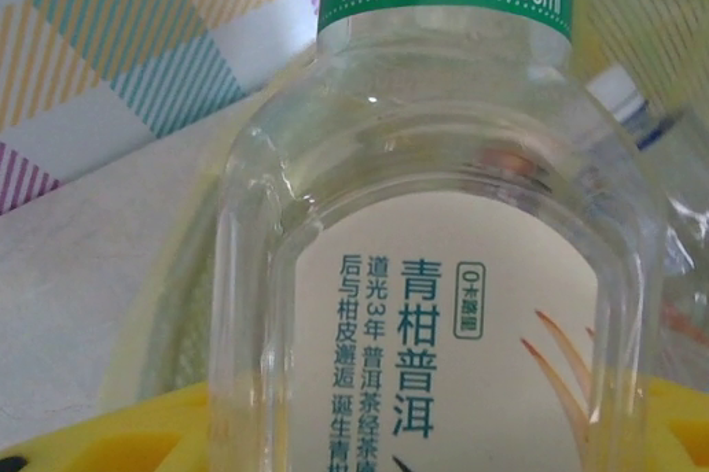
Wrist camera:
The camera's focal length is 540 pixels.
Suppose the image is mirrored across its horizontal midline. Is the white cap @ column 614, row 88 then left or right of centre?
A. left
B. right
B.
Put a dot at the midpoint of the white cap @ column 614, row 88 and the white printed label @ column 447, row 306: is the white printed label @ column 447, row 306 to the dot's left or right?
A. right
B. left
B.
